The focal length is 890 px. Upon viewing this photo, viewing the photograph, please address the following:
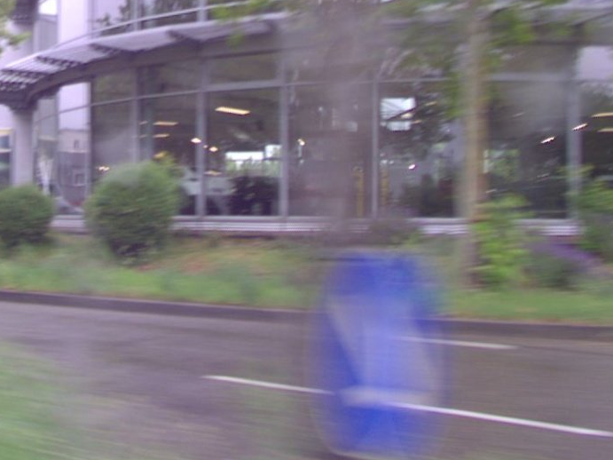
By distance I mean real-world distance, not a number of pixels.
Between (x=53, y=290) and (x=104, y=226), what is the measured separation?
6.66 metres

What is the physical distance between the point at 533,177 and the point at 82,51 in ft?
110

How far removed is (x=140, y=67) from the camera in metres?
25.0

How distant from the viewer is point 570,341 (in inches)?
411

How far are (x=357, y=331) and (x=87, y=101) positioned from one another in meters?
18.4

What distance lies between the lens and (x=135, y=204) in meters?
19.6

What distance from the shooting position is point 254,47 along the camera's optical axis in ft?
77.2

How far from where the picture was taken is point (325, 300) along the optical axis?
1197 centimetres

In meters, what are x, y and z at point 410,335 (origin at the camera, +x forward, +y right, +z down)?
(10.38, 1.07, 1.12)

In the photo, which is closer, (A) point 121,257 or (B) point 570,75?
(A) point 121,257

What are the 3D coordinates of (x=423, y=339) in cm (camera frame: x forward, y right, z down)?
(1042, 122, 117)

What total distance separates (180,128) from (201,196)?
7.46 metres

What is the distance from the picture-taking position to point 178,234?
21.6 m

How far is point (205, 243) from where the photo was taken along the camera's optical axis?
21740 mm

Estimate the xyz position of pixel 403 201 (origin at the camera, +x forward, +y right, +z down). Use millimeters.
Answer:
(23319, 2282, -714)

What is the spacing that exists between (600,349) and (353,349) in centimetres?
256

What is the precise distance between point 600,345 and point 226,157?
1742 inches

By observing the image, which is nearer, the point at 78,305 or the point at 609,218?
the point at 78,305

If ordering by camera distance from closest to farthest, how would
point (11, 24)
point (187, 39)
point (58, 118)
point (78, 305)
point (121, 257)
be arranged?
point (78, 305) < point (11, 24) < point (121, 257) < point (187, 39) < point (58, 118)

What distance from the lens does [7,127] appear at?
122 ft

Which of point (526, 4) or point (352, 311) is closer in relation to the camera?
point (352, 311)

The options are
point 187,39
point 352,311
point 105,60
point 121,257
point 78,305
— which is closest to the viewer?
point 352,311

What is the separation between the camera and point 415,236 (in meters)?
20.0
